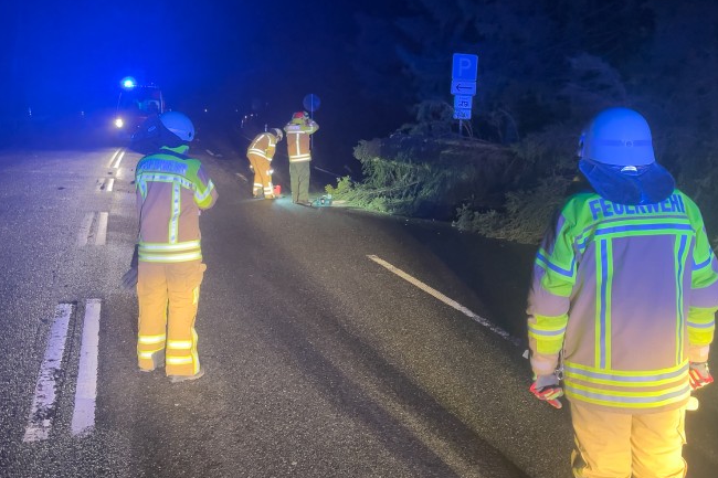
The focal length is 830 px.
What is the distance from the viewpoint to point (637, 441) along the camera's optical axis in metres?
3.36

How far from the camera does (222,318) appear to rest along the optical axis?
779 cm

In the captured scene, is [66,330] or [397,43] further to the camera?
[397,43]

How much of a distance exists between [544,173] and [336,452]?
34.5ft

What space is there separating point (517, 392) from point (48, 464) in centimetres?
313

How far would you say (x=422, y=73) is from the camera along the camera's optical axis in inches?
1128

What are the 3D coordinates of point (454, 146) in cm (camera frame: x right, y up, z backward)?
(194, 188, -1686)

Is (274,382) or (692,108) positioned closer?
(274,382)

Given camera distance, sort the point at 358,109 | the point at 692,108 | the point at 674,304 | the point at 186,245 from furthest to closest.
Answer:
1. the point at 358,109
2. the point at 692,108
3. the point at 186,245
4. the point at 674,304

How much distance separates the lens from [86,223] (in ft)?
42.8

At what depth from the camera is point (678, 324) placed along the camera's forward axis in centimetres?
330

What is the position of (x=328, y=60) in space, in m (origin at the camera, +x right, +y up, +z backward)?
(-2.09, 12.37, -57.76)

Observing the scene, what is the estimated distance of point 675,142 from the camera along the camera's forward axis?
1209 centimetres

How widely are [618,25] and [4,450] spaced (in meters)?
19.8

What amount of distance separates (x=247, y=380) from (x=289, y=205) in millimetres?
10002

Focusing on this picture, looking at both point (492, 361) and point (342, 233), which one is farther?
point (342, 233)

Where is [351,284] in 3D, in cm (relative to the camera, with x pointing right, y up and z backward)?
(-8, -50, -932)

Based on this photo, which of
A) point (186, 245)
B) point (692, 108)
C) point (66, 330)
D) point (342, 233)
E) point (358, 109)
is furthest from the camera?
point (358, 109)

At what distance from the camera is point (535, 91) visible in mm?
22095

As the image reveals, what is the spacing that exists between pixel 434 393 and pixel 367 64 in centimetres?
3385

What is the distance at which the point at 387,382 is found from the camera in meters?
6.12

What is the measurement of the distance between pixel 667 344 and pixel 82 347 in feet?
16.4

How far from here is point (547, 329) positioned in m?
3.33
